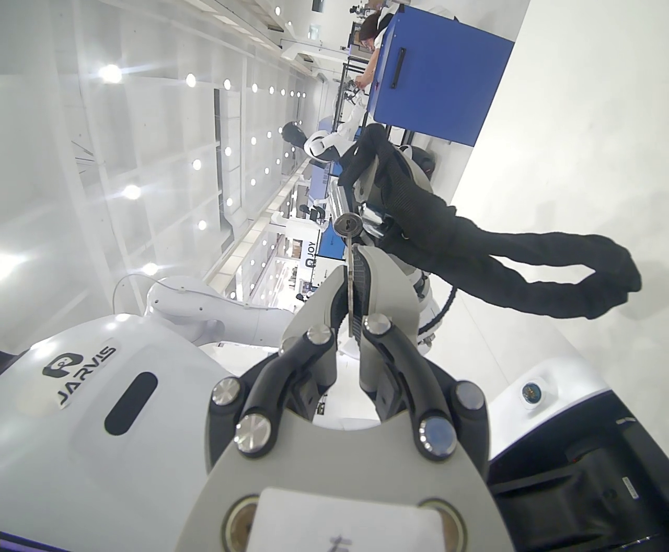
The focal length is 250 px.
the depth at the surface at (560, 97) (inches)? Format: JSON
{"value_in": 14.7}

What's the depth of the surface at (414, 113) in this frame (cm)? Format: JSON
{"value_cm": 101.7}

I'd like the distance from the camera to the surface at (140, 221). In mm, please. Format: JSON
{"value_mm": 3499}

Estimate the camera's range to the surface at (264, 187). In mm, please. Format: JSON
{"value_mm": 6238}

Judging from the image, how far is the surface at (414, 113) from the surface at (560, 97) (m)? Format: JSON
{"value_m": 0.739}

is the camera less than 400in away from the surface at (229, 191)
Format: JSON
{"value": true}

